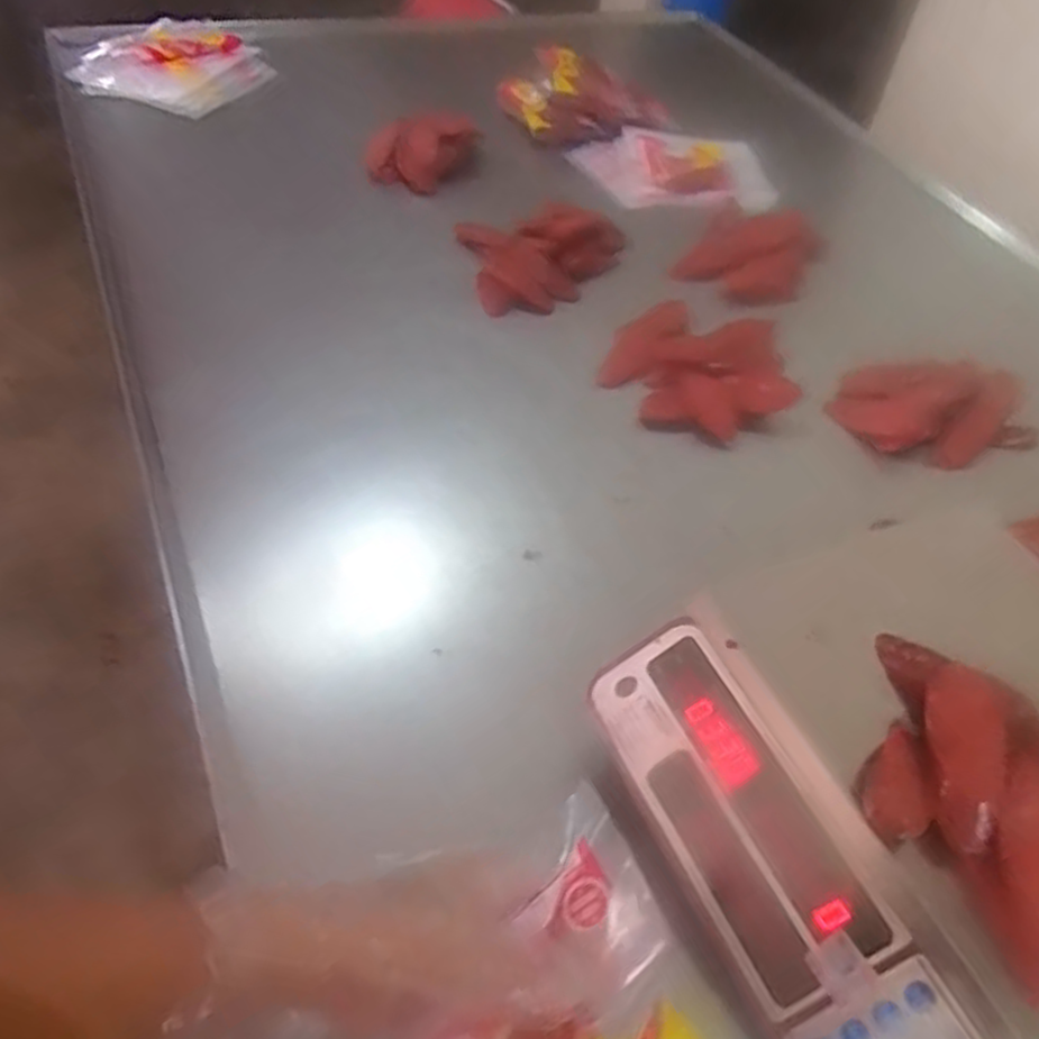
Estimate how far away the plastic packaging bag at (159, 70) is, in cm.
113.3
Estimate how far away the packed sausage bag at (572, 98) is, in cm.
111.7
